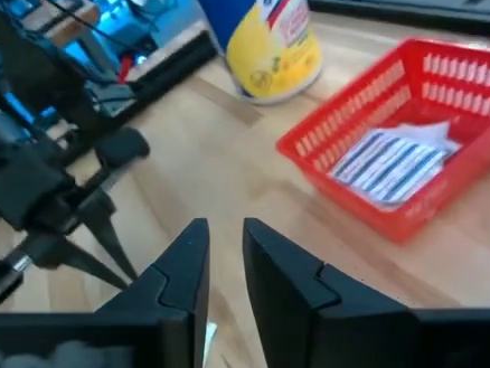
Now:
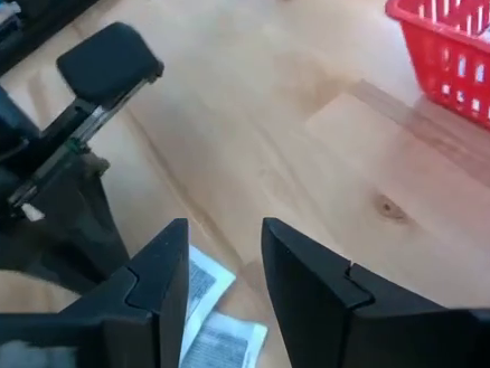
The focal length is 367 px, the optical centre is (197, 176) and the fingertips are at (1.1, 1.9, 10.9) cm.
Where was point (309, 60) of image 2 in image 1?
[257, 166]
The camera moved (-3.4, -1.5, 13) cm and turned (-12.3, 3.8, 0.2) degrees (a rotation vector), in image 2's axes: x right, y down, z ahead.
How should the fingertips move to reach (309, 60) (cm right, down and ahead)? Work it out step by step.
Same point in image 1: (257, 166)
Lens distortion: small
Corrected for the turn = (257, 166) rotated by (12.3, -3.8, -0.2) degrees = (233, 86)
Disparity in x = 233 - 309 = -76 px
Pixels from centre = 233 - 197 = 36 px
Depth = (focal length * move right - pixels from centre * move ahead) / disparity = (367 * (-3.4) - 36 * 13) / (-76) = (-1247.8 - 468) / (-76) = -1715.8 / (-76) = 22.6 cm
Right of the camera = (x - centre x) * depth / focal length = (309 - 197) * 22.6 / 367 = 6.9 cm
Down from the camera = (y - centre y) * depth / focal length = (60 - 176) * 22.6 / 367 = -7.1 cm
From the fingertips = (right, down, depth) - fingertips = (6.9, -7.1, 22.6) - (1.1, 1.9, 10.9) = (5.8, -9.0, 11.7) cm
Would closing now pinch that exact spot? no
